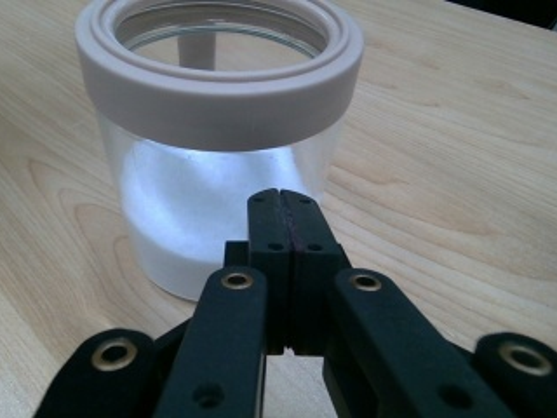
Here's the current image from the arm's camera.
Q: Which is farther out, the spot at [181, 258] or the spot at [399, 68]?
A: The spot at [399, 68]
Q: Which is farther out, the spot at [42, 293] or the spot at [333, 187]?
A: The spot at [333, 187]
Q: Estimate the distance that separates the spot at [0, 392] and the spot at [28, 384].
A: About 8 mm
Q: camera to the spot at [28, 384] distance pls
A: About 116 mm
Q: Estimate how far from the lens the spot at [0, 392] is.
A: About 113 mm
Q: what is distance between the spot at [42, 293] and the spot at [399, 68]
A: About 291 mm
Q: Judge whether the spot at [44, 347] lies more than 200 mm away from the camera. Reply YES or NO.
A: NO
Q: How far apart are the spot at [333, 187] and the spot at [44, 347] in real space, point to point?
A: About 147 mm
